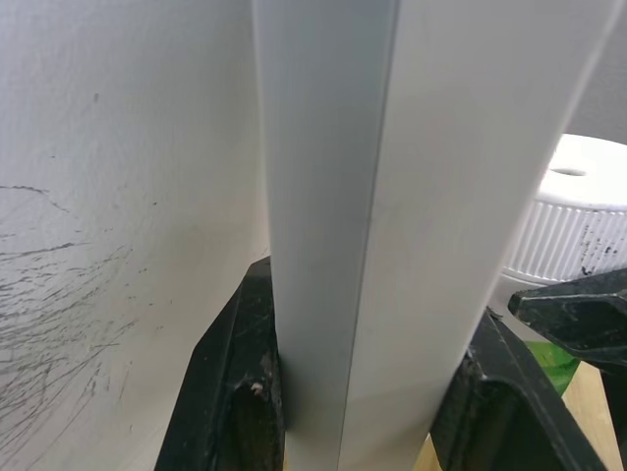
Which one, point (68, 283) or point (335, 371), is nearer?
point (335, 371)

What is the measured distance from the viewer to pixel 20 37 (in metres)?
0.062

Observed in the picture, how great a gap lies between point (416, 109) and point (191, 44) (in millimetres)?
73

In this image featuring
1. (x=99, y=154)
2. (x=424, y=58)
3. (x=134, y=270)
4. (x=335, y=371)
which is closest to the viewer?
(x=424, y=58)

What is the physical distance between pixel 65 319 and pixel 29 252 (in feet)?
0.079

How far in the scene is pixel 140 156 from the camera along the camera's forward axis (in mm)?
95

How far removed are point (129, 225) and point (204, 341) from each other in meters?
0.054

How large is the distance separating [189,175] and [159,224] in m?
0.016

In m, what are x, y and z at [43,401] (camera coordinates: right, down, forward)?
(-0.071, 0.044, 0.101)

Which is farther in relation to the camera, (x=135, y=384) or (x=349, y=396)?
(x=135, y=384)

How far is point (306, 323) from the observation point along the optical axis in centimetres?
5.6

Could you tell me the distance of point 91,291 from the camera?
0.327 ft

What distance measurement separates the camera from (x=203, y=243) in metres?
0.131

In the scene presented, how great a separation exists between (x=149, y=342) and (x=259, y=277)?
78mm

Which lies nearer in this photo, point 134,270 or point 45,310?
point 45,310

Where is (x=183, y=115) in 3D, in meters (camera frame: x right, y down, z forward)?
(-0.034, -0.031, 0.100)

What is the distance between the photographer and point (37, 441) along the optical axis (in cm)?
10.5

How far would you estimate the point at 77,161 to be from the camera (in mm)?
81

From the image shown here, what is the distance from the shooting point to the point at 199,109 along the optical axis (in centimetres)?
10.4

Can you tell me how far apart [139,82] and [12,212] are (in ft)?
0.123

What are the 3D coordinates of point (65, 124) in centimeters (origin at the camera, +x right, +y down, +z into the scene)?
(-4.9, -2.2, 7.5)

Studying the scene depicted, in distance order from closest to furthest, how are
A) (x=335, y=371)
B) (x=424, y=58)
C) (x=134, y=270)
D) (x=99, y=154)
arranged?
(x=424, y=58) < (x=335, y=371) < (x=99, y=154) < (x=134, y=270)

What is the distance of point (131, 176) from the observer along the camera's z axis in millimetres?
95
